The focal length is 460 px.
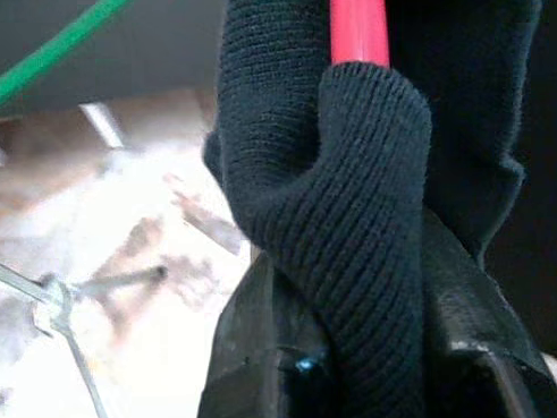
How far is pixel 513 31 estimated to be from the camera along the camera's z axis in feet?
0.264

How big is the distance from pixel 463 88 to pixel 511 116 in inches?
0.42

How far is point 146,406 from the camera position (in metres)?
0.841

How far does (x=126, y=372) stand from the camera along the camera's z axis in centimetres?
89.2

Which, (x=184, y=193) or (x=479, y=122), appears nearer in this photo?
(x=479, y=122)

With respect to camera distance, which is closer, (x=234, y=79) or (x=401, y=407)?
(x=401, y=407)

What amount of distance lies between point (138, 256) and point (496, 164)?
1049mm

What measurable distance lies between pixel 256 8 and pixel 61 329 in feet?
2.217

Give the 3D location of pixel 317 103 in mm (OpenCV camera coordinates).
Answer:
(6, -17, 73)

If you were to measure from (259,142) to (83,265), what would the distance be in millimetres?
1119

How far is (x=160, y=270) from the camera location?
1012mm

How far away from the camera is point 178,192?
1.170m

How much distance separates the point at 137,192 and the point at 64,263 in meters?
0.253

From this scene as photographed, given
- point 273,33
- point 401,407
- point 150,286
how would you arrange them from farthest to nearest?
point 150,286 → point 273,33 → point 401,407

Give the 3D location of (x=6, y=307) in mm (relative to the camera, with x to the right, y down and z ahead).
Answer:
(-633, 230, 1050)

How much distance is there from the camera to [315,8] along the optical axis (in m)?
0.078

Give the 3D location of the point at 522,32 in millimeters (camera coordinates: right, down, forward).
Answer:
(43, -31, 80)

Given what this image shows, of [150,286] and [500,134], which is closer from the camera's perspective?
[500,134]

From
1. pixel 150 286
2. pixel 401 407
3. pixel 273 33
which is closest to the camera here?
pixel 401 407

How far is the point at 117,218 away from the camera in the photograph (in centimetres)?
115.8

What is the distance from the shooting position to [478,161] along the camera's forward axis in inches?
3.60

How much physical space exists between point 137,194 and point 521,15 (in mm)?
1189

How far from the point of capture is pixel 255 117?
0.074 meters
